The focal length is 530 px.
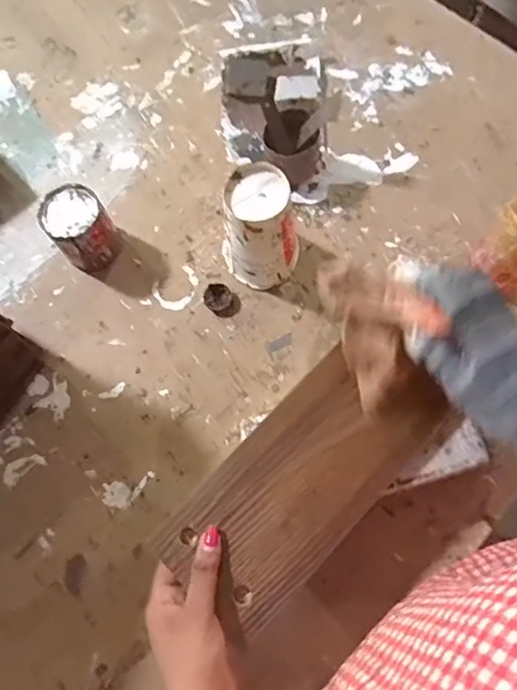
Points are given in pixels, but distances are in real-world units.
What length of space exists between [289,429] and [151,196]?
1.120 feet

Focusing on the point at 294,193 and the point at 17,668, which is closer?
the point at 17,668

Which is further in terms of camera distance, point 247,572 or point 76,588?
point 76,588

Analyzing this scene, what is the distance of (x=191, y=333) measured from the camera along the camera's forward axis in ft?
1.879

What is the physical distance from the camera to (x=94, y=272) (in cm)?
59.4

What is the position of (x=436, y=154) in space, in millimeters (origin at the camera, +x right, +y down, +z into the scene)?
(212, -227, 625)

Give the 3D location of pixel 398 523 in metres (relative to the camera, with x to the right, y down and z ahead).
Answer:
(0.133, 0.170, 0.499)

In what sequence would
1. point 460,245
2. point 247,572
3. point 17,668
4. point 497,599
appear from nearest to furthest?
point 497,599 < point 247,572 < point 17,668 < point 460,245

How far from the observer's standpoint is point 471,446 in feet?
1.517

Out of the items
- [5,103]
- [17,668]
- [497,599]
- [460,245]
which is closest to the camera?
[497,599]

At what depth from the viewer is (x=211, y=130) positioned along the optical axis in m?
0.647

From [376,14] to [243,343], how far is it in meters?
0.483

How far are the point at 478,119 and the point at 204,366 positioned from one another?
17.67 inches

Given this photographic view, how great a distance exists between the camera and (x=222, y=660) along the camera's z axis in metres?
0.383

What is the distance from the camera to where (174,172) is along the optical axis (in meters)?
0.640

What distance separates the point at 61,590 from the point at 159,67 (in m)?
0.625

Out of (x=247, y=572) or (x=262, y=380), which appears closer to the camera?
(x=247, y=572)

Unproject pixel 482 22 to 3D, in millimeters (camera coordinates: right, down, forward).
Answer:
(594, -857, 1395)

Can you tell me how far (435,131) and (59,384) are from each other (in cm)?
52.9

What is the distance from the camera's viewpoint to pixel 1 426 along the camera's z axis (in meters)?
0.555

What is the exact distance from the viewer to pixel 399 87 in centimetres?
65.9

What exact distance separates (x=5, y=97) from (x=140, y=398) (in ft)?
1.476

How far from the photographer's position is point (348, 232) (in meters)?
0.602
